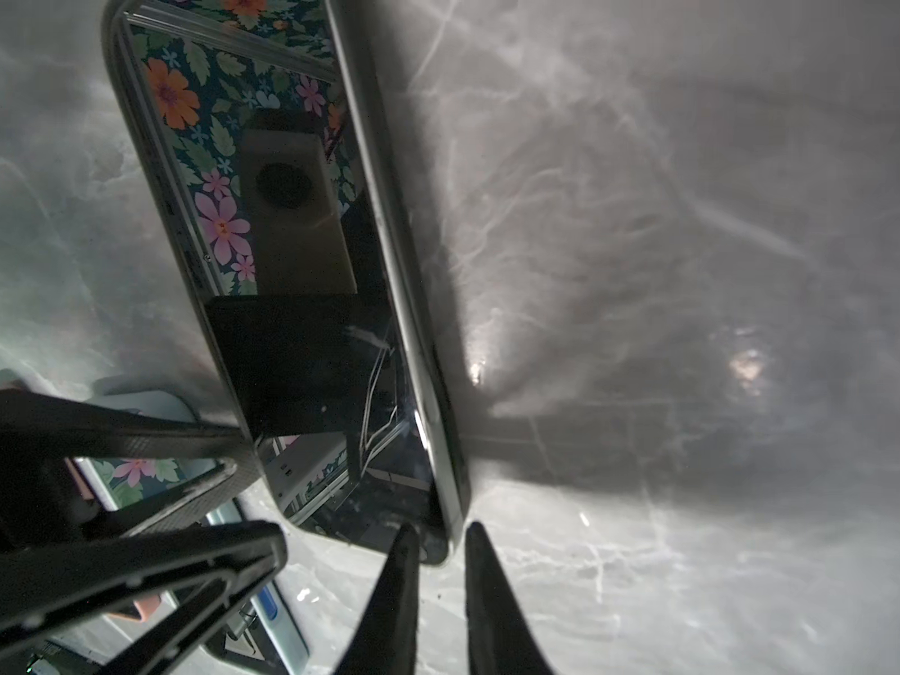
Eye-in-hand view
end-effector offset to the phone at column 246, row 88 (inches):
1.8 left, 3.7 up and 1.8 forward
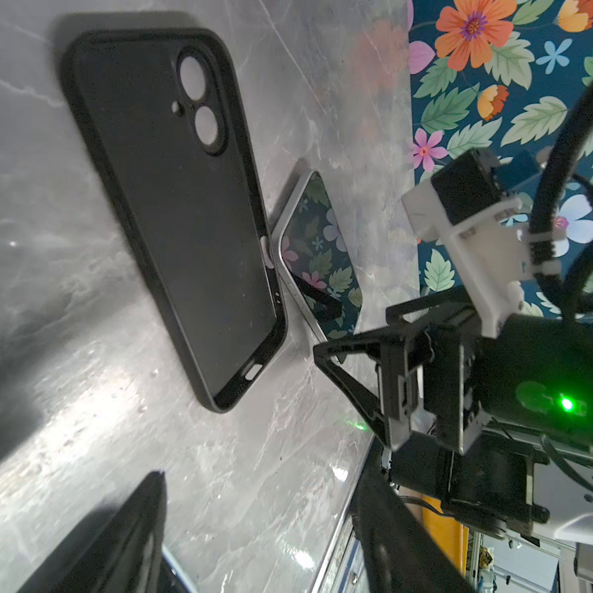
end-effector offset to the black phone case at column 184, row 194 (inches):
1.3 left, 2.4 up and 3.5 forward
